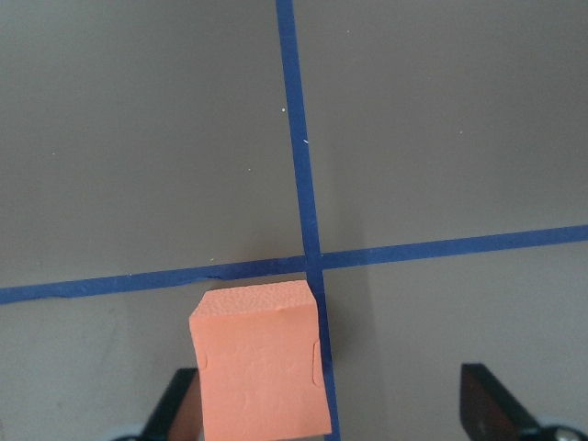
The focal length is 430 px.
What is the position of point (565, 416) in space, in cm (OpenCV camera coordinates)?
(17.0, 12.2, 26.6)

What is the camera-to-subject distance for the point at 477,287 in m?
0.259

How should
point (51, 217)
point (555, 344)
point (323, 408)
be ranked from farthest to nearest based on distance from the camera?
1. point (555, 344)
2. point (51, 217)
3. point (323, 408)

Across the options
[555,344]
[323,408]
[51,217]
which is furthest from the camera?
[555,344]

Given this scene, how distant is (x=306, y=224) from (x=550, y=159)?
0.154m

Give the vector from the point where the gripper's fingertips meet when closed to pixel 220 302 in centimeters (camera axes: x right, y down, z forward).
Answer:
(-5.0, -1.7, 5.6)

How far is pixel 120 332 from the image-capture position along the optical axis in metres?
0.248

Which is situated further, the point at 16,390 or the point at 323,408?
the point at 16,390

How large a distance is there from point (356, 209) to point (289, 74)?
0.088 metres

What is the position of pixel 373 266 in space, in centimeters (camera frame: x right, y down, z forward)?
(4.7, 2.7, 25.5)

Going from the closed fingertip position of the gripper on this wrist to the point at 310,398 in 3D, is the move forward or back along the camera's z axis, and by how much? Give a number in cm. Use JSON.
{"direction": "forward", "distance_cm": 3.5}

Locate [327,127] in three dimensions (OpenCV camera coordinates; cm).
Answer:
(1.9, -5.6, 25.0)

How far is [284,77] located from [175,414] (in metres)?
0.191

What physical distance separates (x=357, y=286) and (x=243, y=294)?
7.0 cm

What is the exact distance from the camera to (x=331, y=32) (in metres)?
0.247

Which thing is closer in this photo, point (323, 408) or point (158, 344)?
point (323, 408)

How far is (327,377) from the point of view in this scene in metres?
0.256

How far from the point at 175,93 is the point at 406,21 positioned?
0.141 metres

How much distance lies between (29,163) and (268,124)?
5.41 inches

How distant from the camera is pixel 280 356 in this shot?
194 millimetres

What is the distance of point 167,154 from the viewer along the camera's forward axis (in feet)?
0.805

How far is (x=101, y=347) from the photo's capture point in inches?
9.76

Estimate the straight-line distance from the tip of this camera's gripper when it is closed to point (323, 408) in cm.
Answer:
4.6

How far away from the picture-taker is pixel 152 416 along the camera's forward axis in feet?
0.375

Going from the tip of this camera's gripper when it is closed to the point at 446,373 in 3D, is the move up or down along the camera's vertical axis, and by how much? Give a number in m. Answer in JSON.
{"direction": "down", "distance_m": 0.035}

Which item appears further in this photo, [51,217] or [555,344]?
[555,344]

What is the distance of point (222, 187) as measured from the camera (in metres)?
0.248
